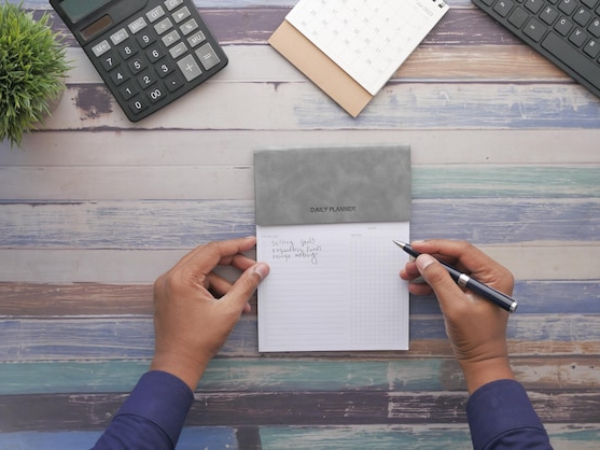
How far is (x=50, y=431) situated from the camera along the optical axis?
813 mm

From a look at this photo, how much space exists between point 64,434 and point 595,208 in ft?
2.73

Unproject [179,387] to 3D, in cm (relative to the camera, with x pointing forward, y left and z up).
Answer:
(72, 16, -21)

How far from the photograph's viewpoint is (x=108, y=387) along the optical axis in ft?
2.64

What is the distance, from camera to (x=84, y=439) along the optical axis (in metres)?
0.81

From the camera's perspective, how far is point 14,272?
80 cm

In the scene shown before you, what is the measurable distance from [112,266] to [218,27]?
372 millimetres

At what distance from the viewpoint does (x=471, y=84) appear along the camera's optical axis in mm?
774

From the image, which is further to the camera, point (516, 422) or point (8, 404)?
point (8, 404)

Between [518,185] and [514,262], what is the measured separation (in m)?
0.11

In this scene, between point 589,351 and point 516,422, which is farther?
point 589,351

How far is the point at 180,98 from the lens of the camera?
78 centimetres

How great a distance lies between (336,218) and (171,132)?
0.26 metres

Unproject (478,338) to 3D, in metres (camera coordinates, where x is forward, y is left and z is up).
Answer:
(0.72, -0.23, -0.15)

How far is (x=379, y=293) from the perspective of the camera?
2.57 ft

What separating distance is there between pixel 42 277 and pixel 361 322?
18.2 inches

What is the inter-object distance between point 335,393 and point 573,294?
0.37 meters

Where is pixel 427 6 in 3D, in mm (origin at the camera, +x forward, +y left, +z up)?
(767, -177, 303)

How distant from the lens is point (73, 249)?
796 mm

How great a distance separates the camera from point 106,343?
81cm

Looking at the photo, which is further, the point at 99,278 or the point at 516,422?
the point at 99,278
